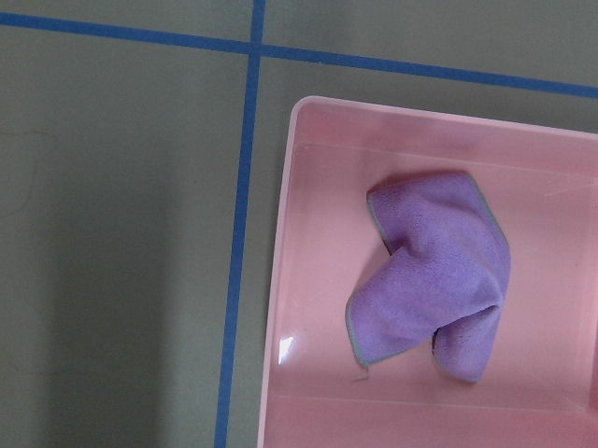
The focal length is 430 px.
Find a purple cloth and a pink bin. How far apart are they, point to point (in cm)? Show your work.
Purple cloth: pixel (441, 284), depth ≈ 30.9 cm
Pink bin: pixel (534, 399), depth ≈ 39.8 cm
Gap in the image plane ≈ 16.6 cm
Depth gap = 39.8 - 30.9 = 8.9 cm
Straight-line distance = sqrt(gap in the image plane^2 + depth gap^2) = sqrt(16.6^2 + 8.9^2) = 18.8 cm
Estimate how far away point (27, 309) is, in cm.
35.5
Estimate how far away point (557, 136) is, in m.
0.295
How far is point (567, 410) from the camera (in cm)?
40.2
